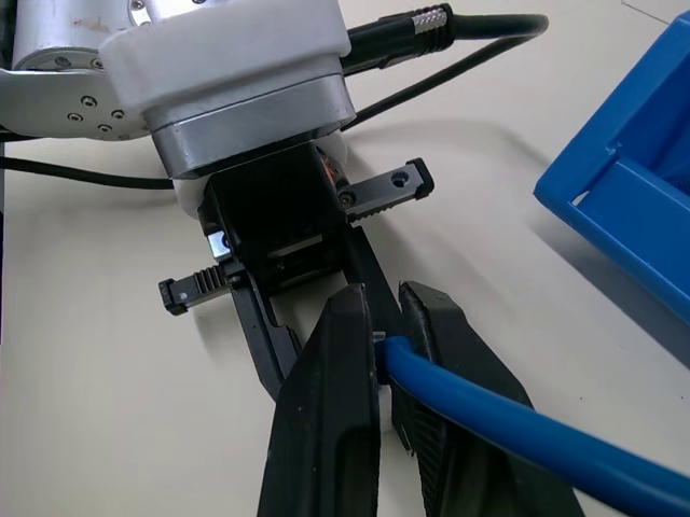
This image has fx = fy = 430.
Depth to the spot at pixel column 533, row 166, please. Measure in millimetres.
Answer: 204
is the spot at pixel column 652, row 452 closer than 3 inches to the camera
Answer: no
